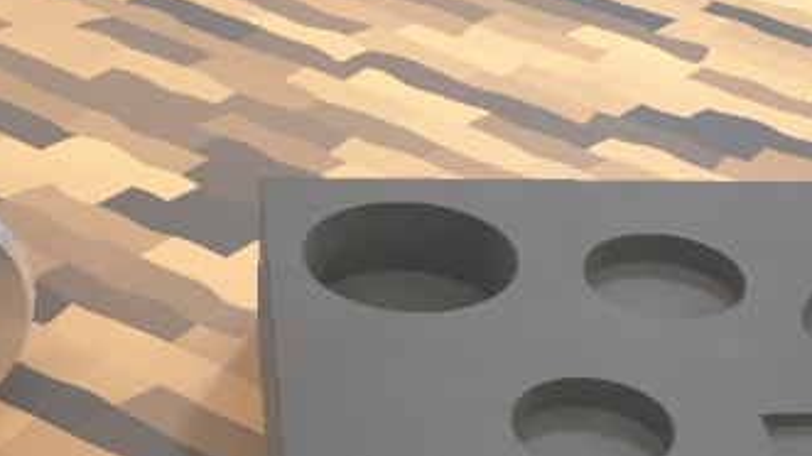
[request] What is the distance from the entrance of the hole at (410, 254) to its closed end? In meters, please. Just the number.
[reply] 0.021
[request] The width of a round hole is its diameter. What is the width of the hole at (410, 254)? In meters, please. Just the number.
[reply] 0.054
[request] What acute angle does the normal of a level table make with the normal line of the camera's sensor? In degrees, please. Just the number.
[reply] 60
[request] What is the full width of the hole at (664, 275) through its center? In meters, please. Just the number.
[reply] 0.042
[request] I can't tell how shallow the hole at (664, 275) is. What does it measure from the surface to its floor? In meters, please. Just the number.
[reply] 0.008
